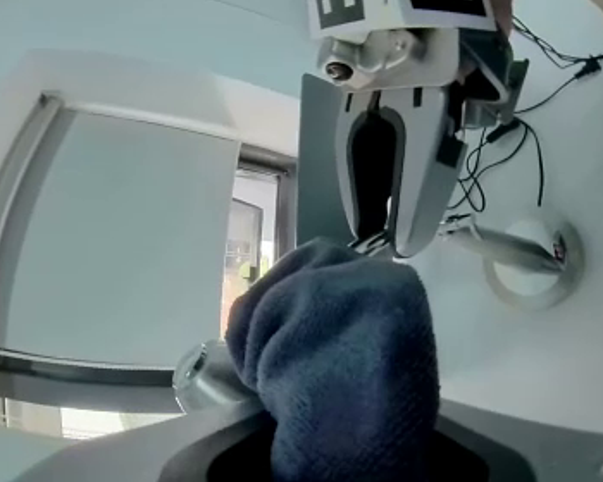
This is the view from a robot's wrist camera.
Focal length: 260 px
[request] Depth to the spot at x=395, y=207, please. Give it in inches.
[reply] 5.6
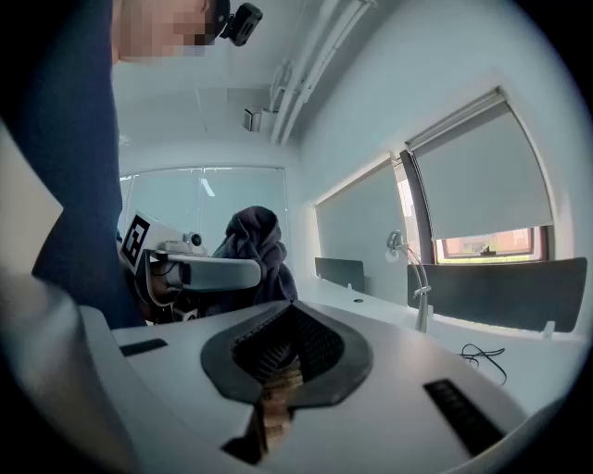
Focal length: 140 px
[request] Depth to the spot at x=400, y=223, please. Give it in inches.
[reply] 32.6
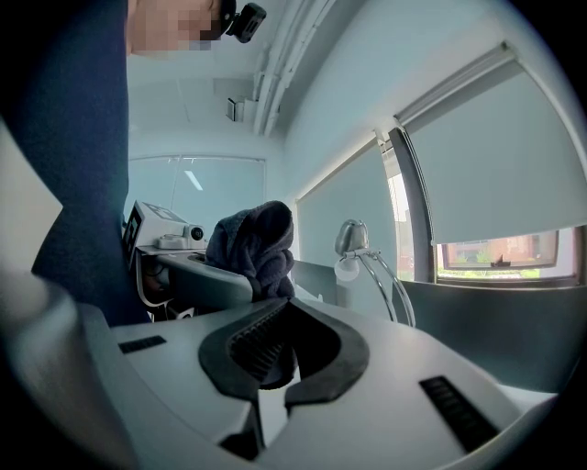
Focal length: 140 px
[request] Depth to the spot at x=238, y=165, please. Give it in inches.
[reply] 67.4
